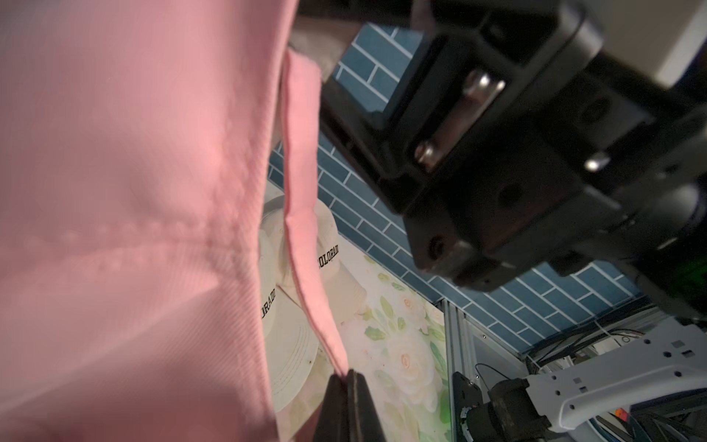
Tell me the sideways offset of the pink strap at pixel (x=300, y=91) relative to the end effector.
Left by 0.4 in.
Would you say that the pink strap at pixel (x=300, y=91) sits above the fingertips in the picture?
Yes.
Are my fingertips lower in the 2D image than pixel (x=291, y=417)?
No.
